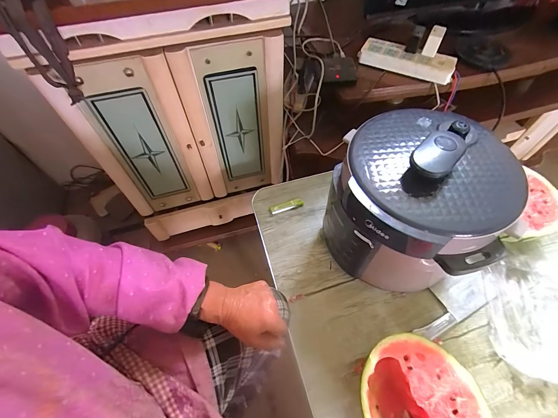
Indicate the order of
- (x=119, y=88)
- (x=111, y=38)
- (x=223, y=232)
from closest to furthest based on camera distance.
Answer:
(x=111, y=38) < (x=119, y=88) < (x=223, y=232)

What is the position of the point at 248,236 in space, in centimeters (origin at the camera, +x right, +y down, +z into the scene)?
(-12.8, 11.7, 115.9)

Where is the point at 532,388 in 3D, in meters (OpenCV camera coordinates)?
(0.430, 0.306, 0.465)

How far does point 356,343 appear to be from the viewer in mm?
511

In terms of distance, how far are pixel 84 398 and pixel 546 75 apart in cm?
144.1

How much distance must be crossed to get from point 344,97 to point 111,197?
1.004m

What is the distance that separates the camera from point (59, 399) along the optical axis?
22.2 centimetres

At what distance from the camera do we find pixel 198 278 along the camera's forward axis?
14.87 inches

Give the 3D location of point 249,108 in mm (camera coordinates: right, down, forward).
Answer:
(-74, -254, 689)

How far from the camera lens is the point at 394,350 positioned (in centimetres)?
42.4

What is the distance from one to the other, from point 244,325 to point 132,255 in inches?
7.22

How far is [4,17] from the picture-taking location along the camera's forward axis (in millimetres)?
406

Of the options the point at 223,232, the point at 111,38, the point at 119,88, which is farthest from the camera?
the point at 223,232

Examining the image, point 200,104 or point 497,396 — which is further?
point 200,104

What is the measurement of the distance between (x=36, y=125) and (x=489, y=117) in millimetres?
1472

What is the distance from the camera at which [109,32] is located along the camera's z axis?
45.9 cm

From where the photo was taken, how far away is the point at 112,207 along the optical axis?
115.1cm

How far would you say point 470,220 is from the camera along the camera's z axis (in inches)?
14.39

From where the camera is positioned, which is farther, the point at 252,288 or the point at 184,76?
the point at 184,76

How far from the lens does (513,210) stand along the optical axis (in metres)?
0.373

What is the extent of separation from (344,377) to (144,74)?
2.227 ft

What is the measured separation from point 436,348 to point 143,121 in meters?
0.725

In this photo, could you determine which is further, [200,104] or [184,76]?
[200,104]
